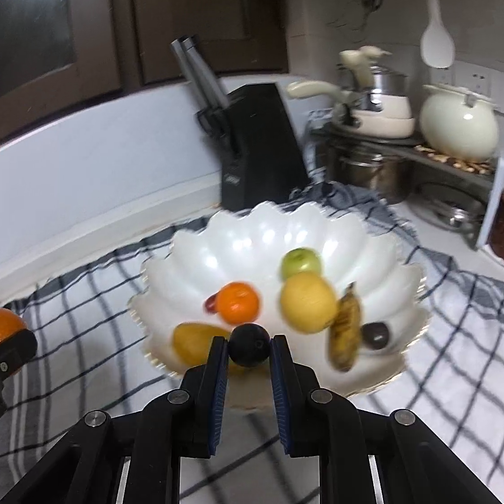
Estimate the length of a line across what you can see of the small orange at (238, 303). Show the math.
Real span ≈ 4.5 cm
Opposite edges: (219, 318), (256, 291)
Span in pixels = √((256 − 219)² + (318 − 291)²) = 46 px
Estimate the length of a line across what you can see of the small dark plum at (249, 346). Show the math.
Real span ≈ 2.0 cm
Opposite edges: (249, 323), (249, 367)
Span in pixels = 367 − 323 = 44 px
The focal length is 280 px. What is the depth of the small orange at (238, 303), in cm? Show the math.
Depth = focal length × real span ÷ span in pixels = 280 × 4.5 ÷ 46 = 27.4 cm
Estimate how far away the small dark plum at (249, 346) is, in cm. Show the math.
Depth = focal length × real span ÷ span in pixels = 280 × 2.0 ÷ 44 = 12.7 cm
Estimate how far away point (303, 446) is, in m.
0.062
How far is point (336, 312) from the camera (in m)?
0.248
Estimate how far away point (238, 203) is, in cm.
47.4
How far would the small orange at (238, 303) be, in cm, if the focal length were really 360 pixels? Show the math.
Depth = focal length × real span ÷ span in pixels = 360 × 4.5 ÷ 46 = 35.2 cm
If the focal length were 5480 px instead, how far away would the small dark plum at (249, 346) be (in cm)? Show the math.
Depth = focal length × real span ÷ span in pixels = 5480 × 2.0 ÷ 44 = 249.1 cm
